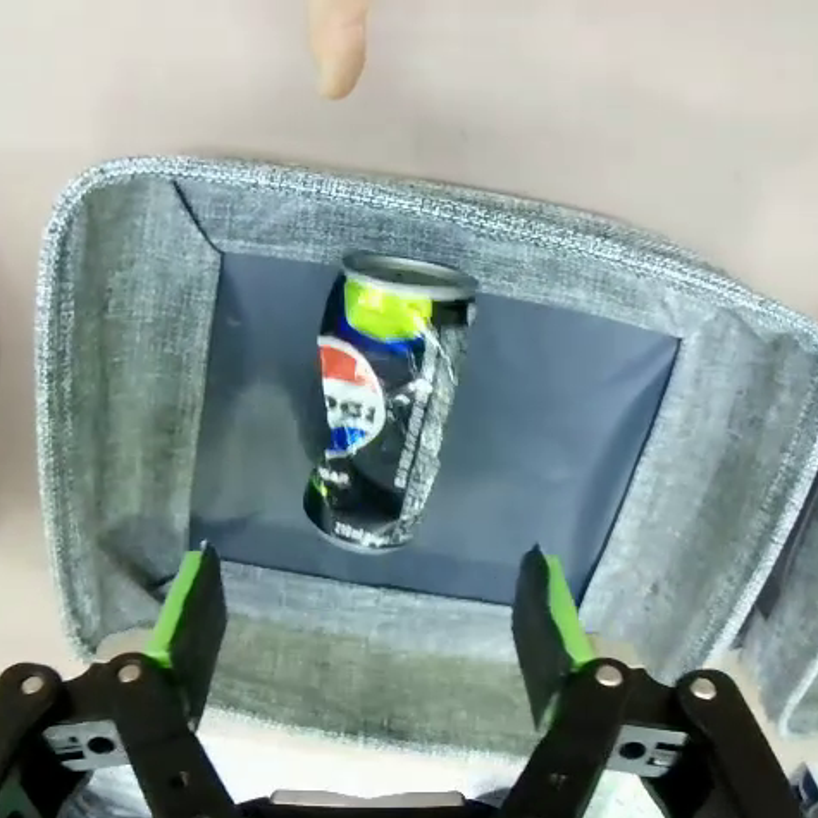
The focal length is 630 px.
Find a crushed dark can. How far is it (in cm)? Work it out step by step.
Pixel: (396, 317)
Opposite edges: (323, 390), (446, 419)
Size in pixels = sqrt((446 - 323)**2 + (419 - 390)**2) = 126 px
Actual size ~ 4.5 cm
Distance = focal length * actual size / size in pixels = 630 * 4.5 / 126 = 22.5 cm
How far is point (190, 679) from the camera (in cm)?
11.2
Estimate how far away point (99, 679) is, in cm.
10.0
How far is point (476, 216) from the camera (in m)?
0.168
